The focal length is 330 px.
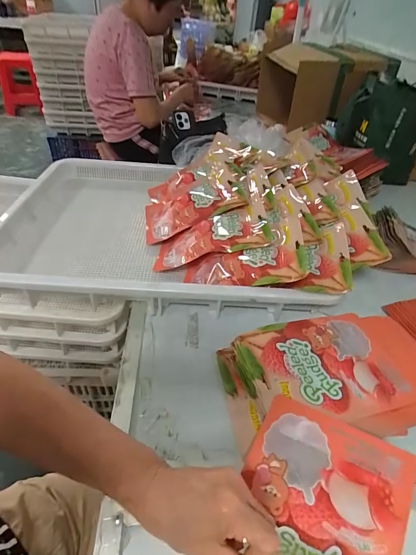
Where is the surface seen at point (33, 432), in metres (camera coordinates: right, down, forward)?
(-0.147, 0.131, 0.278)

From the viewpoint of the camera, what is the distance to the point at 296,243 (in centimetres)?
56.0

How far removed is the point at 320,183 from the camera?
730 mm

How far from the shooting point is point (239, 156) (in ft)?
2.732

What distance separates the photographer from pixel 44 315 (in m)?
0.587

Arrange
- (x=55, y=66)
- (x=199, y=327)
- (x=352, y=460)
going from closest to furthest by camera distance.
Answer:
(x=352, y=460)
(x=199, y=327)
(x=55, y=66)

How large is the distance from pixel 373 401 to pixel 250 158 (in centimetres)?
61.2

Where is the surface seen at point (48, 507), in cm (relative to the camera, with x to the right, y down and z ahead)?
(-20.6, 29.8, 42.7)

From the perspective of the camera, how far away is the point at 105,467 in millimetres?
274

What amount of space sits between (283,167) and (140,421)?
0.642m

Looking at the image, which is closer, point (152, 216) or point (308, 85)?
point (152, 216)

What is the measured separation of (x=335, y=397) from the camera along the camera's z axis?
42.0 cm

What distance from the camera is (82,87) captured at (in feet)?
5.378

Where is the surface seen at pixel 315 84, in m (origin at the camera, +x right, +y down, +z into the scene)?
(0.401, -0.717, 1.225)

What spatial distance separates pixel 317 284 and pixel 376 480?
0.891 feet

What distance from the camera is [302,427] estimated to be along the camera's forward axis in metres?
0.384

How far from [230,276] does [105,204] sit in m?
0.412

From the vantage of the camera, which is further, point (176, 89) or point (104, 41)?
point (176, 89)

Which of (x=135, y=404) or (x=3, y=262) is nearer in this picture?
(x=135, y=404)

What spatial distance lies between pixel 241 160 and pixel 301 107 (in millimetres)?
699

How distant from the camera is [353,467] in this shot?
1.135 ft

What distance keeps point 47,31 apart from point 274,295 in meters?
1.614

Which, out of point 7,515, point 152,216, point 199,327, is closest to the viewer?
point 7,515
